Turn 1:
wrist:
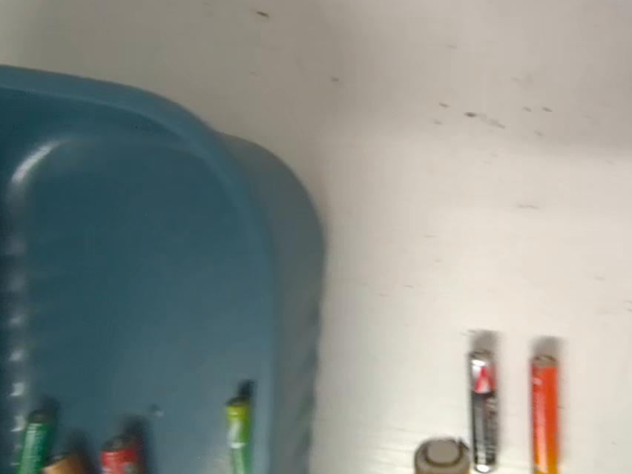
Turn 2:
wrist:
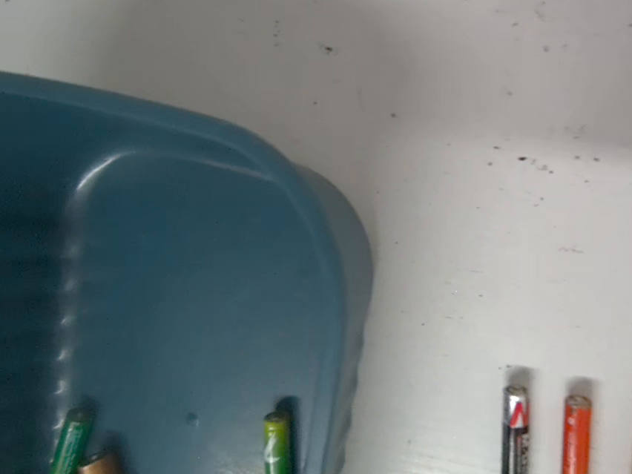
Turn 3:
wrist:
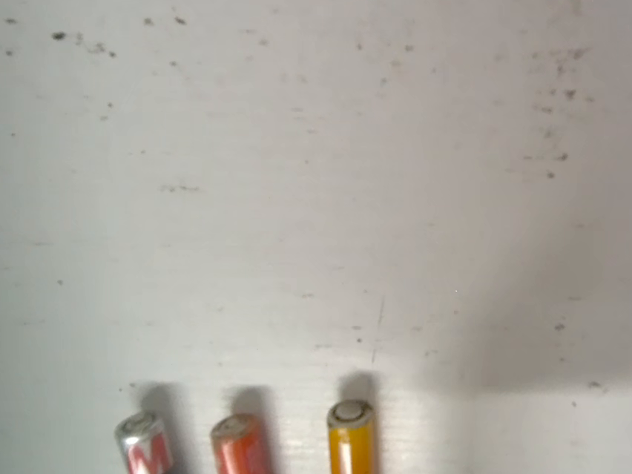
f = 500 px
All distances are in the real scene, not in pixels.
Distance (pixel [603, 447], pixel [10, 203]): 5.7 in
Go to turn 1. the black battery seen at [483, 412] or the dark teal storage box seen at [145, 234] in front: The black battery
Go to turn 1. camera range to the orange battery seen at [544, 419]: 6.6 in
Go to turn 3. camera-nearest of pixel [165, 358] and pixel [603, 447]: Pixel [603, 447]
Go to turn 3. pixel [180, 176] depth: 4.6 in
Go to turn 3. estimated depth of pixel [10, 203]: 5.1 in
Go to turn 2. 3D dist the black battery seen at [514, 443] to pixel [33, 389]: 8.3 in
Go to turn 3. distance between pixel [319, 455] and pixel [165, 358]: 1.7 in
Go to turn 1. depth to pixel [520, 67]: 6.4 in
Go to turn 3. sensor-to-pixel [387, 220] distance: 4.2 in
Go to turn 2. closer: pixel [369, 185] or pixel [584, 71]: Pixel [584, 71]
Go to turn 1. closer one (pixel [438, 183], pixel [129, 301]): Pixel [438, 183]
